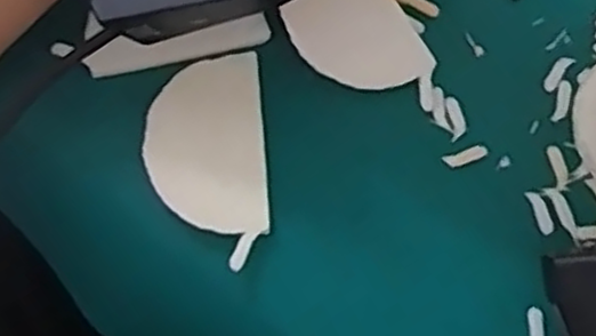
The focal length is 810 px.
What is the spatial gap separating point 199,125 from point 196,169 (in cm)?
1.7

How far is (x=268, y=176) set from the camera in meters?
0.296

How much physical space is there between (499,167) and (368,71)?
0.061m

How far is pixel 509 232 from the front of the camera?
0.295 metres

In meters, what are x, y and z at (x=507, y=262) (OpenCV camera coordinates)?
(0.075, 0.033, 0.292)

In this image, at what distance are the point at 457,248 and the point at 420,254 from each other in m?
0.013

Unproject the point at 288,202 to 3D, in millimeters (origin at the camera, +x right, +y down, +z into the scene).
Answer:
(-4, 13, 294)

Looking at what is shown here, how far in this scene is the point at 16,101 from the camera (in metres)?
0.294

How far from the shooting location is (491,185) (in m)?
0.301

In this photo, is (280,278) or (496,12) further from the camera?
(496,12)

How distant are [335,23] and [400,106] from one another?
0.132ft

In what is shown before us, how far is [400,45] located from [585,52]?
0.073 metres

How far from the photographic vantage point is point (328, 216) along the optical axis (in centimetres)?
29.4

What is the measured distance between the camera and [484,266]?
291 mm

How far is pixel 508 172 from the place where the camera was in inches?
11.92

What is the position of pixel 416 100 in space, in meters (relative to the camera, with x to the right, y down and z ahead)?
(0.045, -0.026, 0.308)

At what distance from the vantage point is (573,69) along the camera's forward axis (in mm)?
315

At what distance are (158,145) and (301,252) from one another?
65 millimetres

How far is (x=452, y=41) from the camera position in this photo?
317 millimetres

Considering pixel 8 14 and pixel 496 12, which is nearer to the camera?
pixel 8 14

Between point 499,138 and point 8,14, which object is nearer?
point 8,14
